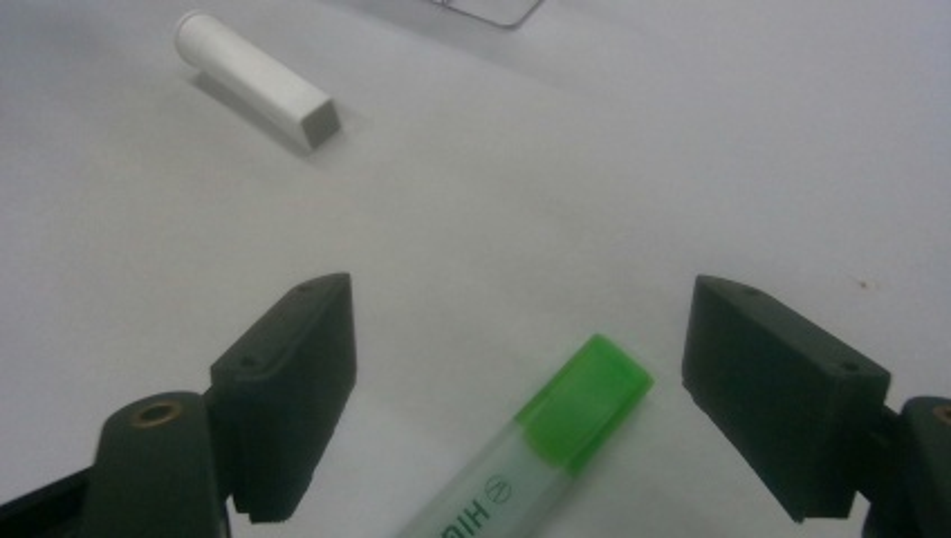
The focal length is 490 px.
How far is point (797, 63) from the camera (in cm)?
23.4
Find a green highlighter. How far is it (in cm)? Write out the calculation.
Pixel: (528, 460)
Edge pixels: (502, 434), (561, 492)
Size in pixels = sqrt((561 - 502)^2 + (492 - 434)^2) = 83 px
Real size: about 2.2 cm
Depth = focal length * real size / size in pixels = 490 * 2.2 / 83 = 13.0 cm
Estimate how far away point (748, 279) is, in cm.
17.9
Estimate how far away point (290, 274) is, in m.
0.18
